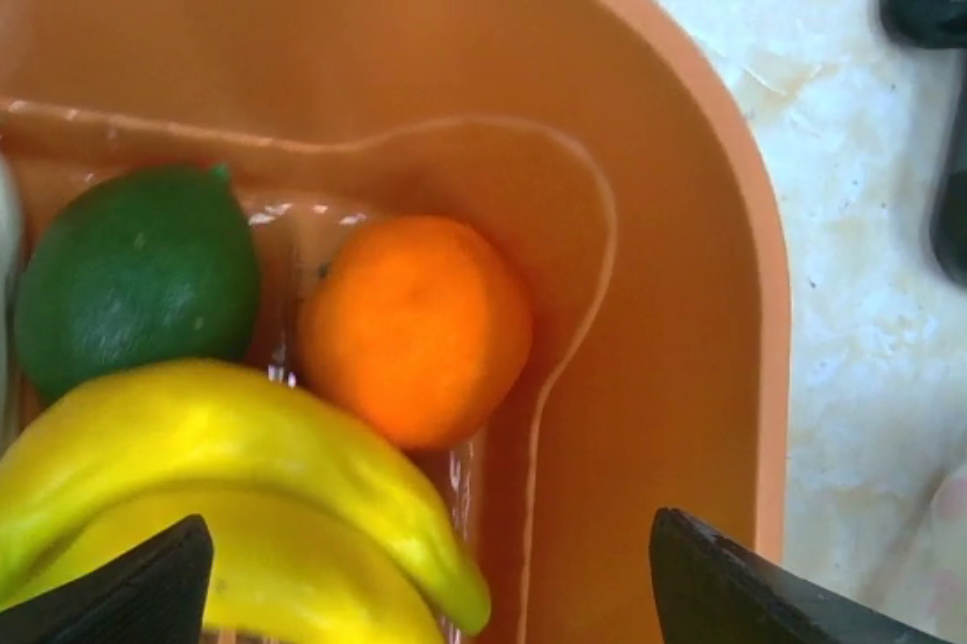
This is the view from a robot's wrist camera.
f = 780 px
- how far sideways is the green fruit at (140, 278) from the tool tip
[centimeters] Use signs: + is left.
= 8.1
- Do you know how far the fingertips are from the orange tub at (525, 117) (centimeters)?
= 10.9
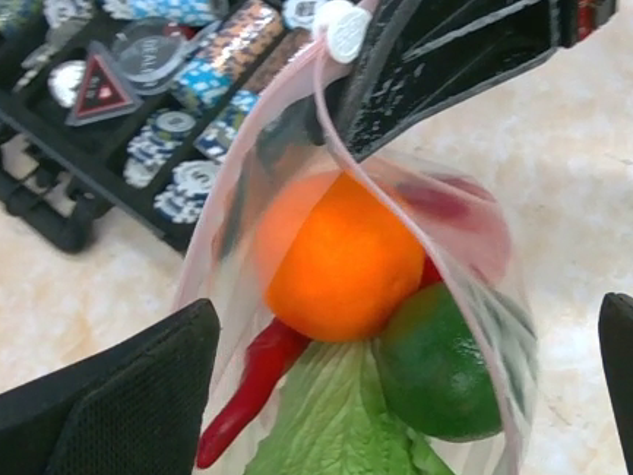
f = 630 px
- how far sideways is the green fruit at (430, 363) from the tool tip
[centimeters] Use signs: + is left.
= -0.7
